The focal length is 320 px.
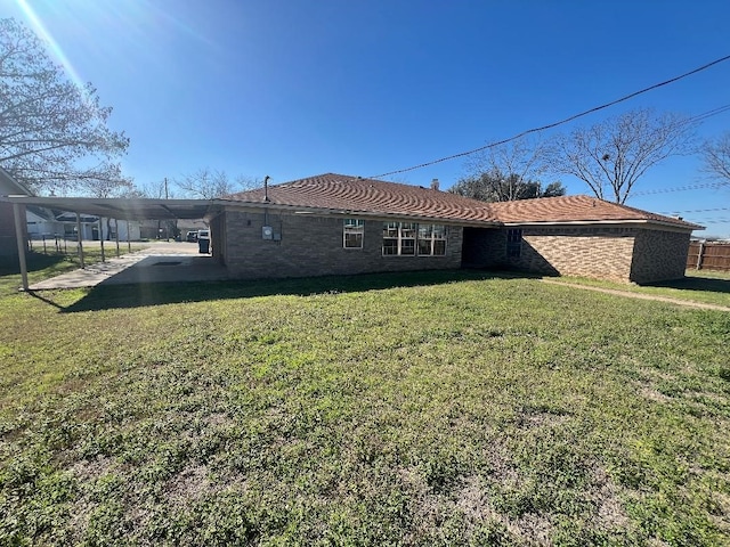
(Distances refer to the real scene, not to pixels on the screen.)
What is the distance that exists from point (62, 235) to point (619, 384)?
56731 mm

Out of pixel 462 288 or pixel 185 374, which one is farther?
pixel 462 288

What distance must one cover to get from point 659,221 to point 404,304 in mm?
11460

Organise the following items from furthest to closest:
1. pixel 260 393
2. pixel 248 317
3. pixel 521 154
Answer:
pixel 521 154 > pixel 248 317 > pixel 260 393

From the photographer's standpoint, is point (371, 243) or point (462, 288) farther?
point (371, 243)

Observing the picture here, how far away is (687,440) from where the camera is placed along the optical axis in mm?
2773

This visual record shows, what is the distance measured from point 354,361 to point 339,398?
3.11 feet

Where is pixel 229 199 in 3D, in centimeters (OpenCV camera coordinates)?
(-433, -236, 1027)

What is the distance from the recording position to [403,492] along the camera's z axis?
2123mm

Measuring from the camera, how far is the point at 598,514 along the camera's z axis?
6.57ft

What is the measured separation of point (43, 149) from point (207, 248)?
10229 mm

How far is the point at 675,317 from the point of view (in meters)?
7.15

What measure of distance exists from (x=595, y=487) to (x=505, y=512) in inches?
29.6

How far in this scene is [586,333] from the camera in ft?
19.0

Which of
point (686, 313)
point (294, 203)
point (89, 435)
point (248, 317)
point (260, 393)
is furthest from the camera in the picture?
point (294, 203)

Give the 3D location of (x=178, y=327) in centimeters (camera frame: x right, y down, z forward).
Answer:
(-323, 94, 555)

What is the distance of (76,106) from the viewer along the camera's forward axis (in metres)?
18.5

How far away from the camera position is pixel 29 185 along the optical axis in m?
19.4

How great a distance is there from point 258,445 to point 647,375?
4787mm

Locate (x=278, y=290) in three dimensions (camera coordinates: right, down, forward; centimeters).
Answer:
(-249, 48, 924)

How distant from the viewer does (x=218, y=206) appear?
1058 cm

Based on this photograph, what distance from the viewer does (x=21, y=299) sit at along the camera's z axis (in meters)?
7.64
